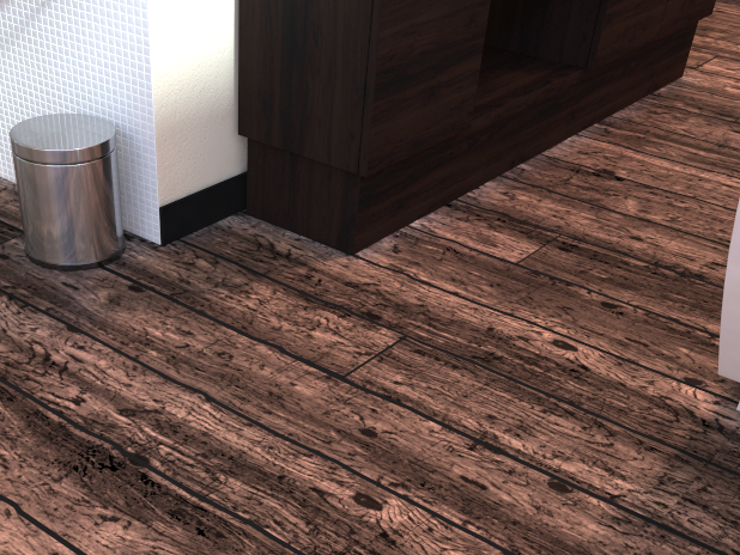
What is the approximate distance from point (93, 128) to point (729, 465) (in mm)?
1394

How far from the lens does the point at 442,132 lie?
2467mm

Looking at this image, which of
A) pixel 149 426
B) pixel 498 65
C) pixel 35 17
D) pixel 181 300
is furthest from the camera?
pixel 498 65

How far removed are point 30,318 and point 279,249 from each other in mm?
597

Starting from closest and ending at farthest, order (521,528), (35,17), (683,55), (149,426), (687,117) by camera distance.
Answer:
(521,528) < (149,426) < (35,17) < (687,117) < (683,55)

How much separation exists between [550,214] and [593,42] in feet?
1.96

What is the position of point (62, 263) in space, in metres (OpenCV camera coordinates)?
(-0.66, -0.03, 2.24)

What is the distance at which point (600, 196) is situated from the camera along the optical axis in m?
2.78

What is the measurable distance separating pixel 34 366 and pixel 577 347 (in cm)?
105

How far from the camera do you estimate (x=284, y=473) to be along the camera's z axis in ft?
5.60

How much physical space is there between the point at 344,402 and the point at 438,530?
0.36 meters

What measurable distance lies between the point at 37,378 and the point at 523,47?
181 centimetres

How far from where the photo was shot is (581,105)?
10.2 feet

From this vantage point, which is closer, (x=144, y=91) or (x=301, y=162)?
(x=144, y=91)

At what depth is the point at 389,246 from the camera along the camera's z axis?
8.04 ft

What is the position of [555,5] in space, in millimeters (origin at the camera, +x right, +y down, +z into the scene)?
(496, -733, 3016)

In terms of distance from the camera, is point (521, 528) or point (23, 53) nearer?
point (521, 528)

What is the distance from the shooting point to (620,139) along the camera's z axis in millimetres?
3155

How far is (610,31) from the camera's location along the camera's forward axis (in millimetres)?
3010

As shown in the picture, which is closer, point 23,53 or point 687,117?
point 23,53

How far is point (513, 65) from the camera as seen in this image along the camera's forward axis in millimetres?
3021

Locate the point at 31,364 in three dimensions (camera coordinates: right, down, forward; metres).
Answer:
(-0.63, 0.16, 1.93)

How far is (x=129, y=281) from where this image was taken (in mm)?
2228
